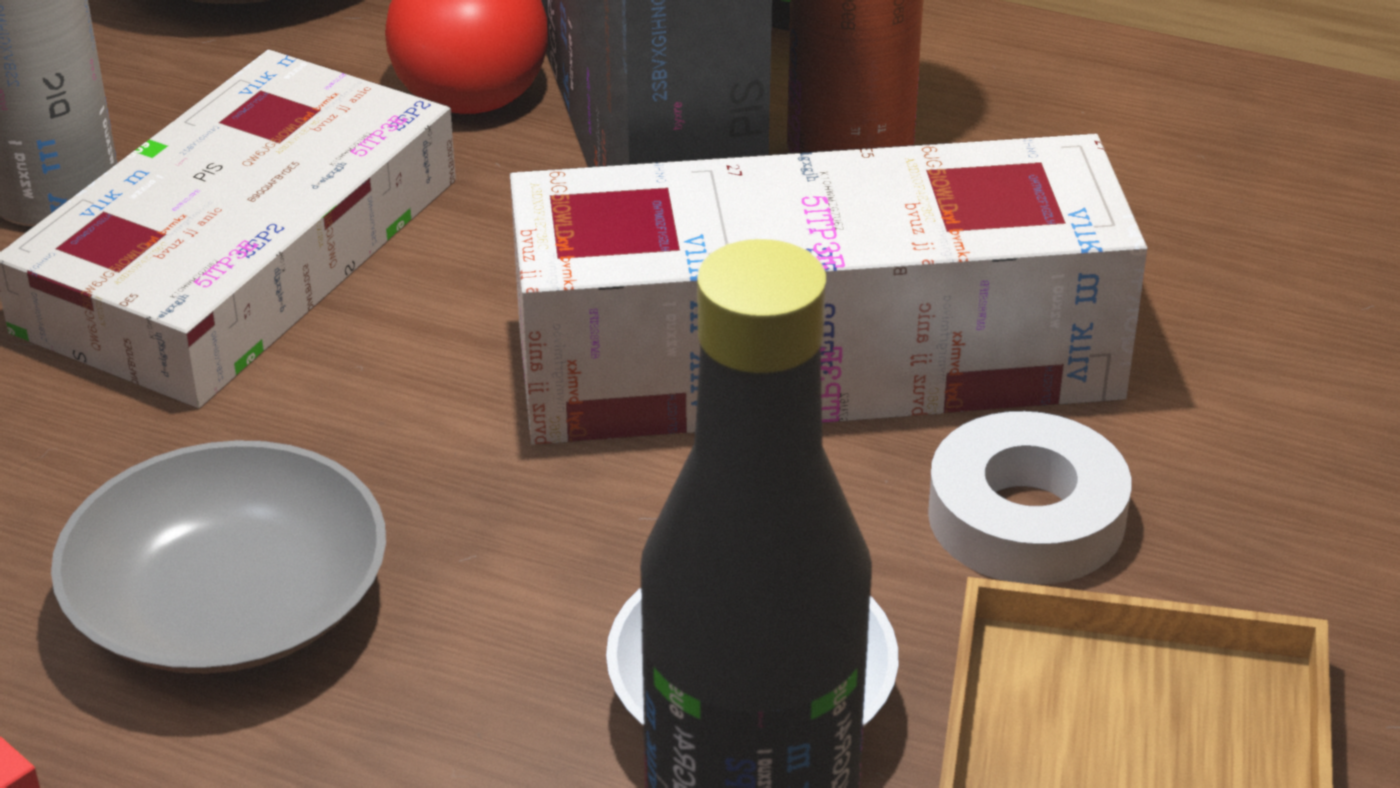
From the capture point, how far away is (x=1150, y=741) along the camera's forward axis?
76.9cm

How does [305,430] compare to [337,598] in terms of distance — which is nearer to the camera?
[337,598]

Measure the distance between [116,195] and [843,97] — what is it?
11.30 inches

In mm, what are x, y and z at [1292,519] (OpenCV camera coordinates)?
(206, 44, 853)

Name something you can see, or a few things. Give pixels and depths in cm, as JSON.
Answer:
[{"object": "box", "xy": [899, 254], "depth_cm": 85.4}, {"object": "bottle", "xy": [756, 552], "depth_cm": 60.3}]

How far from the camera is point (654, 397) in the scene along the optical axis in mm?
875

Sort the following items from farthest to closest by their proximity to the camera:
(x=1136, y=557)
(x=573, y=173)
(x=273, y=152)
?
(x=273, y=152)
(x=573, y=173)
(x=1136, y=557)

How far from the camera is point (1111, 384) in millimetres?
897

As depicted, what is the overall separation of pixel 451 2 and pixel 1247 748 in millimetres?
455

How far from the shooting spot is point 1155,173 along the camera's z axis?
3.335 feet

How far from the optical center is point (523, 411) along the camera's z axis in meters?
0.898

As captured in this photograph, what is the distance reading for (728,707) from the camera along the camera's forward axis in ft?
2.056

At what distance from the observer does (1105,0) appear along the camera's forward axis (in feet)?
3.951

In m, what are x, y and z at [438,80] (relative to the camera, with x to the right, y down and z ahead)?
(-0.108, -0.130, 1.018)

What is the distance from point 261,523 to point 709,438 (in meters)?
0.294

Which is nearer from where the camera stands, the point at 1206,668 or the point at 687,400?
the point at 1206,668

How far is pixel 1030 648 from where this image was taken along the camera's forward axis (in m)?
0.800

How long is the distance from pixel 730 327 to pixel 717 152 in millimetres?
363
